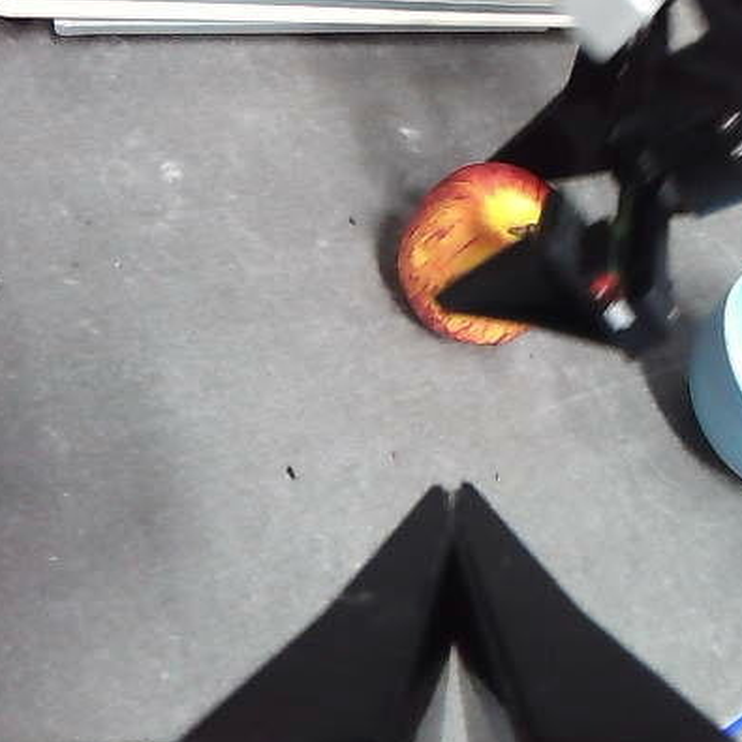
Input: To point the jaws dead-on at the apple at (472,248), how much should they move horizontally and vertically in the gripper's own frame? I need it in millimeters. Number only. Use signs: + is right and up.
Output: (6, -28)
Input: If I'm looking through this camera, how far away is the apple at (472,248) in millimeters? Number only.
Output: 338
